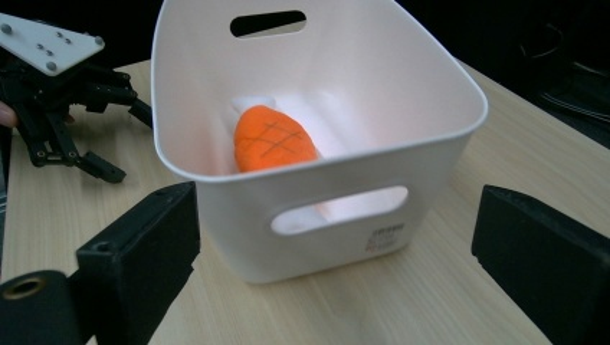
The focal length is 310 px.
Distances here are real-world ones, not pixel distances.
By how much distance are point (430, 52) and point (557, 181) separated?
224 mm

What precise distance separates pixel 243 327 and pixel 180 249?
18.7 cm

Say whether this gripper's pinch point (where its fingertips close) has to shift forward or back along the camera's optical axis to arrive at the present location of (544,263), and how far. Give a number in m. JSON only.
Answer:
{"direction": "back", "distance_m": 0.043}

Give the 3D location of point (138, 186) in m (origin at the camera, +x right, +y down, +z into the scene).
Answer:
(-0.173, 0.015, 0.325)

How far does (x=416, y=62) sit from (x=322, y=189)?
0.15 meters

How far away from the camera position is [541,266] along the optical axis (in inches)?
2.78

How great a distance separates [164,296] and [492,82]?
0.51m

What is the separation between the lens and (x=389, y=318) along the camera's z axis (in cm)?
24.1

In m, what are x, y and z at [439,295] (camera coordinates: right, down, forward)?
(0.109, 0.100, 0.252)

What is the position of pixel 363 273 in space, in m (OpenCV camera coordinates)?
(0.050, 0.086, 0.264)

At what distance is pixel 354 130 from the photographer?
0.37 meters

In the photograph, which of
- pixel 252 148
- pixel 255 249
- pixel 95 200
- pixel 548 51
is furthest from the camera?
pixel 548 51

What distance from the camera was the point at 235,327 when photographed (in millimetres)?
237

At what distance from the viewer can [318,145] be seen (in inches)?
14.01

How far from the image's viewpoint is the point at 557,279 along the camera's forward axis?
67 mm

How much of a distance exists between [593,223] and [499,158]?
101 mm

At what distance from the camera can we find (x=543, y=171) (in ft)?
1.11

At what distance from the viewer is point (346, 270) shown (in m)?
0.27

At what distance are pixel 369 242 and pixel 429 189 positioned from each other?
6.2 cm

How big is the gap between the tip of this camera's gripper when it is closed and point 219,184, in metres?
0.06

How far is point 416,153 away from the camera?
0.530 ft

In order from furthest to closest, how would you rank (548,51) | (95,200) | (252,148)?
1. (548,51)
2. (95,200)
3. (252,148)

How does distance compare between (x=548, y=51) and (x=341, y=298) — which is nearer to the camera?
(x=341, y=298)

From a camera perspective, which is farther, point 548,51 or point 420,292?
point 548,51

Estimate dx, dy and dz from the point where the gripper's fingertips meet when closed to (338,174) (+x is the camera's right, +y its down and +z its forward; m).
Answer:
(0.009, -0.005, 0.046)

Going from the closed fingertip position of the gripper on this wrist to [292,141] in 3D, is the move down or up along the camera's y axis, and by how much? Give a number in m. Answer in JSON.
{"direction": "up", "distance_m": 0.034}

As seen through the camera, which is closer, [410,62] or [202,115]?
[410,62]
